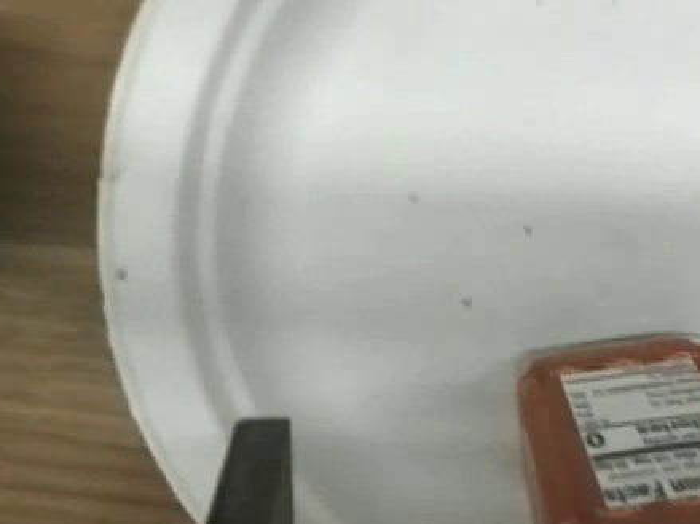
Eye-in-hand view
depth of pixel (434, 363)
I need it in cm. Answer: Pixel (434, 363) has a depth from the camera of 24.9 centimetres.
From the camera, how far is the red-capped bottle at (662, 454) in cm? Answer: The red-capped bottle at (662, 454) sits 19.5 centimetres from the camera.
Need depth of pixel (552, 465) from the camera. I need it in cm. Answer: Along the camera's viewing axis, pixel (552, 465) is 20.5 centimetres out.
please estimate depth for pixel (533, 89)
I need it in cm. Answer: Seen from the camera, pixel (533, 89) lies at a depth of 22.9 centimetres.
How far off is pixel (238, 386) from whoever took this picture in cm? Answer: Relative to the camera, pixel (238, 386) sits at a depth of 24.1 centimetres.
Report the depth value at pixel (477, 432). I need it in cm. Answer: The camera sees pixel (477, 432) at a depth of 25.3 centimetres.
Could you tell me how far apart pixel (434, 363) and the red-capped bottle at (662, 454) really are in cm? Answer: Between pixel (434, 363) and the red-capped bottle at (662, 454), the distance is 6.5 centimetres.
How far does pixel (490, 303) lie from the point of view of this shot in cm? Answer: In camera coordinates, pixel (490, 303) has a depth of 24.4 centimetres.
